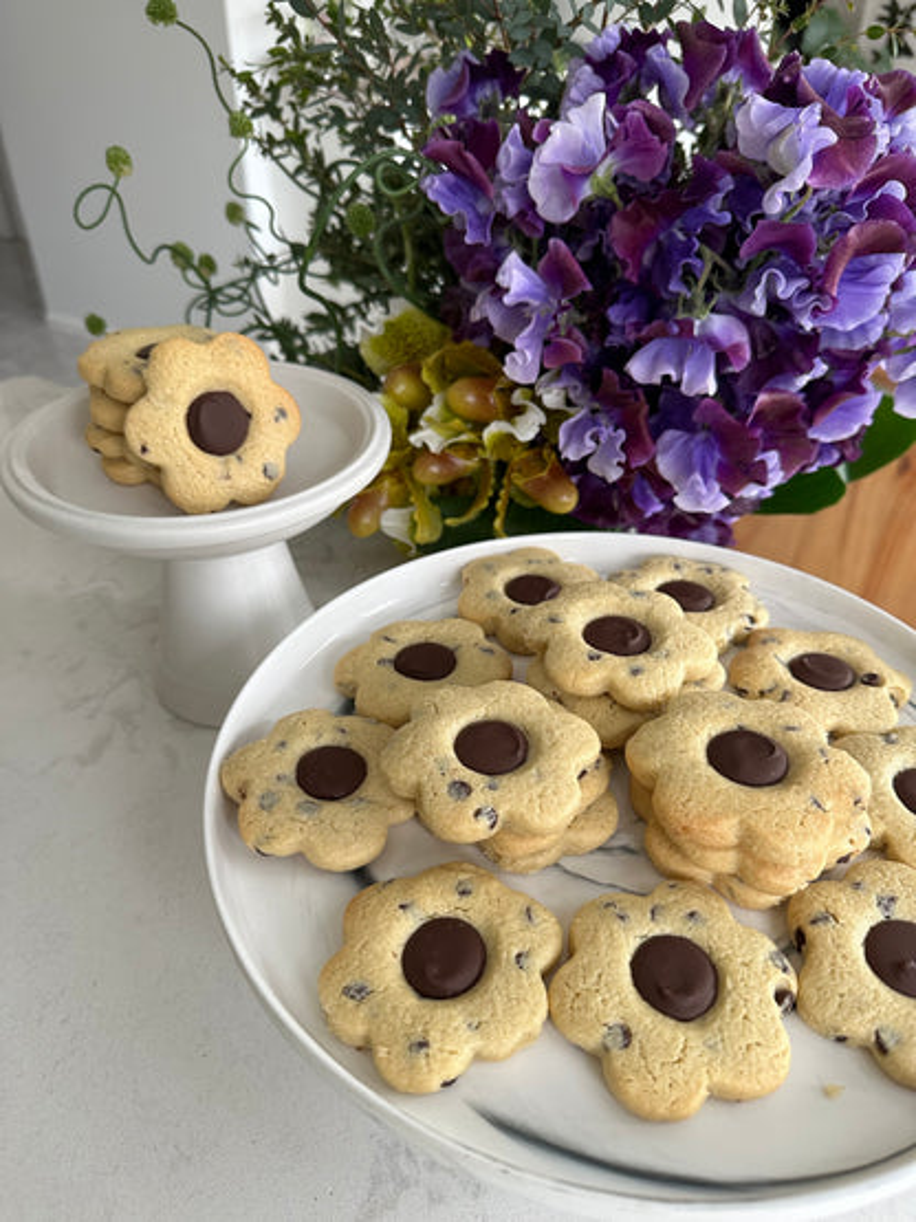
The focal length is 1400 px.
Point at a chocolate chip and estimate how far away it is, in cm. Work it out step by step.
Position in the image: (443, 958)
Edges: (410, 985), (478, 932)
Apparent span = √((478 - 410)² + (985 - 932)²) = 86 px
Physical span ≈ 2.3 cm
Distance from the camera = focal length × physical span / apparent span = 1400 × 2.3 / 86 = 37.4 cm
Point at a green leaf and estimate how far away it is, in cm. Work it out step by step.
Position in the image: (807, 492)
Edges: (758, 509), (844, 481)
Apparent span = √((844 - 758)² + (509 - 481)²) = 90 px
Physical span ≈ 3.5 cm
Distance from the camera = focal length × physical span / apparent span = 1400 × 3.5 / 90 = 54.4 cm
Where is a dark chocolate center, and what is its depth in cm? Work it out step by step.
Position in the image: (674, 976)
Edges: (639, 945), (710, 1007)
Apparent span = √((710 - 639)² + (1007 - 945)²) = 94 px
Physical span ≈ 2.5 cm
Distance from the camera = focal length × physical span / apparent span = 1400 × 2.5 / 94 = 37.2 cm
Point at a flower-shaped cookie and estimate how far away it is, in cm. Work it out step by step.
Position in the image: (745, 795)
Edges: (626, 749), (868, 842)
Apparent span = √((868 - 626)² + (842 - 749)²) = 259 px
Physical span ≈ 7.3 cm
Distance from the camera = focal length × physical span / apparent span = 1400 × 7.3 / 259 = 39.5 cm
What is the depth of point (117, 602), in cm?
60.1
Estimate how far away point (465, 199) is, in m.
0.467
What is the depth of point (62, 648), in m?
0.574
